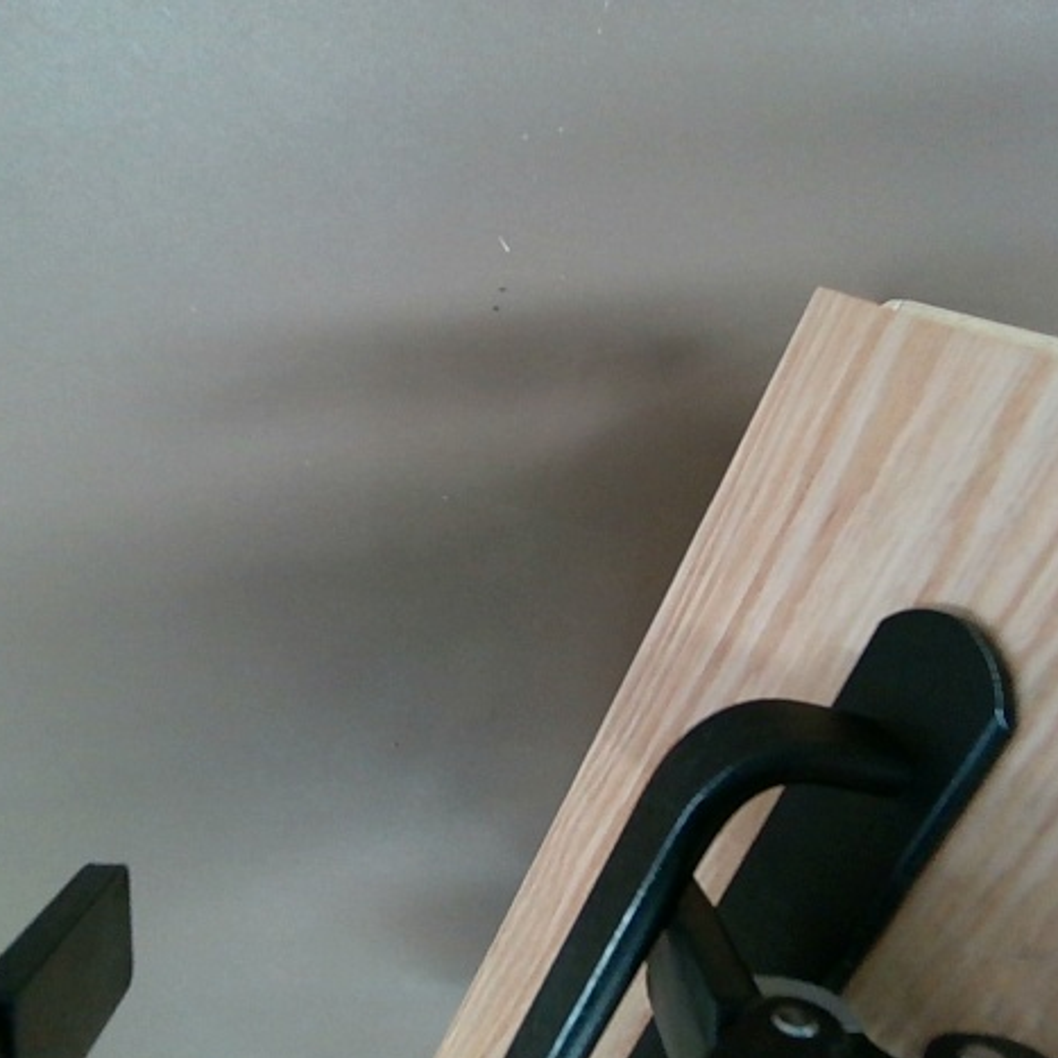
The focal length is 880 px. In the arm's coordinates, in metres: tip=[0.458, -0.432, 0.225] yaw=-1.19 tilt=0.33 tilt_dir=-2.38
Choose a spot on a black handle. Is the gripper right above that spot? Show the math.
Black handle: at (678, 882)
Spot straight below the gripper: (346, 447)
Gap right in the picture ≈ 0.042 m
Gap up in the picture ≈ 0.020 m (as if seen from straight overhead; perspective puts the point's pixel below the landing spot)
Picture right, in the arm's axes = (cos(yaw), sin(yaw)) = (cos(-1.19), sin(-1.19)) = (0.372, -0.928)
Picture up, in the arm's axes = (-sin(yaw), cos(yaw)) = (0.928, 0.372)
Move = gap right × picture right + gap up × picture up = 0.042 × (0.372, -0.928) + 0.020 × (0.928, 0.372) = (0.034, -0.032) m
New position = tip + move = (0.458, -0.432) + (0.034, -0.032) = (0.492, -0.464) m
Distance to move = √(0.034² + (-0.032)²) = 0.047 m
Lined up (within 0.02 m)? 0.047 ≥ 0.02, so no
